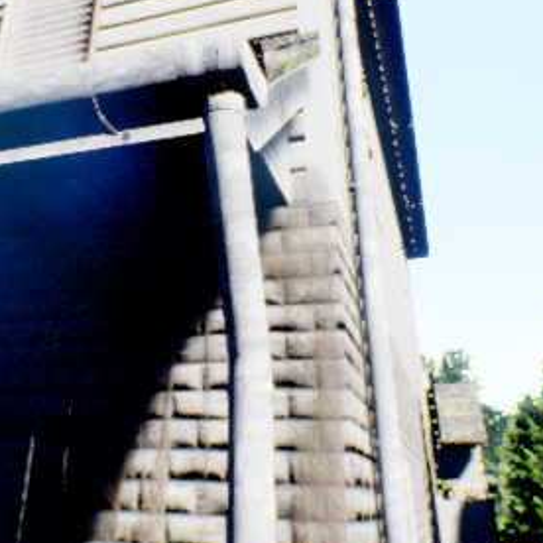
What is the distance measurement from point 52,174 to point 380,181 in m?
5.67

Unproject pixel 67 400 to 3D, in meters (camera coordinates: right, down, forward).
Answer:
(-0.96, 0.59, 2.97)

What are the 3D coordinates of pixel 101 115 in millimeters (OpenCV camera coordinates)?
(-486, -447, 1706)

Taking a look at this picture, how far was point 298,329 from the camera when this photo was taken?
2.82 meters

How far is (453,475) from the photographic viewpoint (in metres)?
48.0

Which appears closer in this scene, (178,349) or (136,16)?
(178,349)

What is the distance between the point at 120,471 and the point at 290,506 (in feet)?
2.42

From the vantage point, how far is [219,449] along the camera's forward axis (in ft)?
9.02

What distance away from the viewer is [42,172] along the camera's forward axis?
206cm

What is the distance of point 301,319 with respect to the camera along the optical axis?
9.27 ft

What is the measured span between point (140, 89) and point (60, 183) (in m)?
1.23

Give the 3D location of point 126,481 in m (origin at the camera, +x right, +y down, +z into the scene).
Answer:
(-0.63, 0.87, 2.80)

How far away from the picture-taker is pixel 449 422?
47.8 meters

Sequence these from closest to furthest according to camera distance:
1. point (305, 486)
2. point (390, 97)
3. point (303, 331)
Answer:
point (305, 486)
point (303, 331)
point (390, 97)

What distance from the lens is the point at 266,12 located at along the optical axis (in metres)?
3.37

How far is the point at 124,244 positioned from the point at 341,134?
1415mm

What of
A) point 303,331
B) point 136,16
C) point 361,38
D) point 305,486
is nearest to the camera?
point 305,486

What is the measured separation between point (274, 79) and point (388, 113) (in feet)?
21.8

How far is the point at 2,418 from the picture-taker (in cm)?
300

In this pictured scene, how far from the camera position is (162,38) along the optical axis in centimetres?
351

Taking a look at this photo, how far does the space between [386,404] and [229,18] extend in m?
2.19

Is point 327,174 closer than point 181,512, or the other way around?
point 181,512

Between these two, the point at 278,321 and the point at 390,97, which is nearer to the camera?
the point at 278,321
